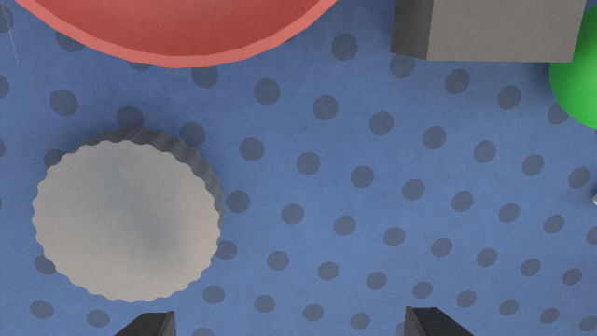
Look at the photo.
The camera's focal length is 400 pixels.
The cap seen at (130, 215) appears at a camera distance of 13 centimeters.
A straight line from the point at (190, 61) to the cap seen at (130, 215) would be 6 centimeters long.
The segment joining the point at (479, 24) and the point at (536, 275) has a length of 12 centimeters.
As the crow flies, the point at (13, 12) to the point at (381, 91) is 12 centimeters.
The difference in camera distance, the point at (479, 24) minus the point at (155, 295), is -4 centimeters.
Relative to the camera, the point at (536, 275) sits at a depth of 18 centimeters.
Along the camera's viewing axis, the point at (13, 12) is 12 centimeters out.
